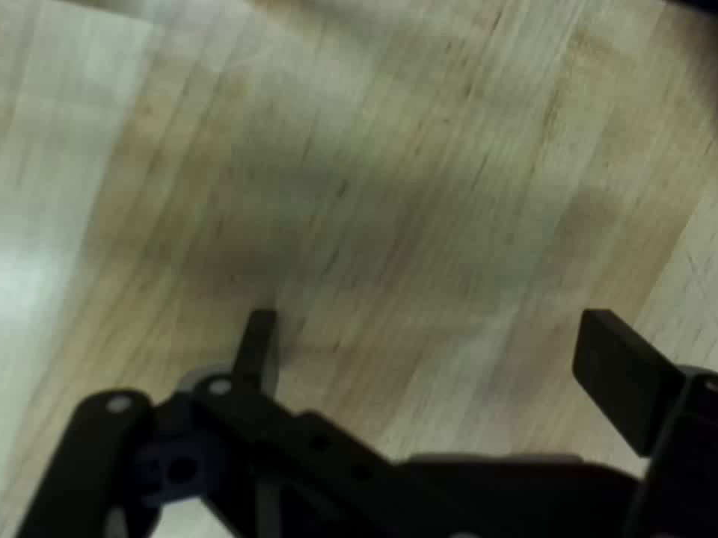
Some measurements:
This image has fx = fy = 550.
### Give an estimate of the distance between pixel (426, 256) and pixel (413, 329). In cm, please.
2.4cm.

### distance camera pixel (426, 256)
In cm, please.
17.1cm.

### Compute the depth of pixel (413, 329) in camera coordinates. In cm, please.
17.6cm.

